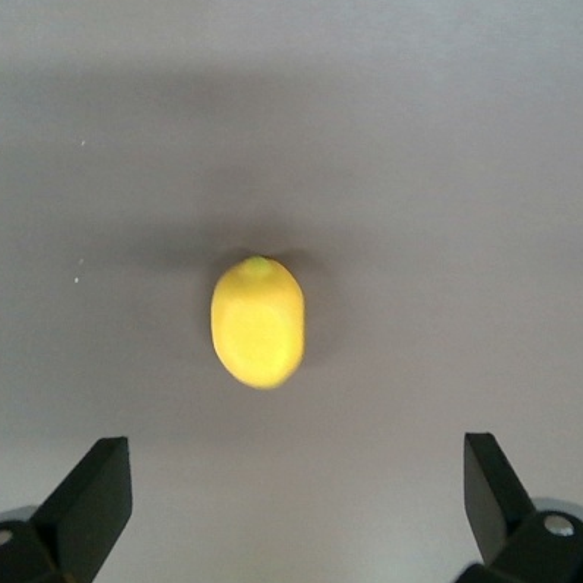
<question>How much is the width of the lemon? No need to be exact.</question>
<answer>60mm</answer>
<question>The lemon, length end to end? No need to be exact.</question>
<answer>87mm</answer>
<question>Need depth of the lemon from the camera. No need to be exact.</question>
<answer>350mm</answer>
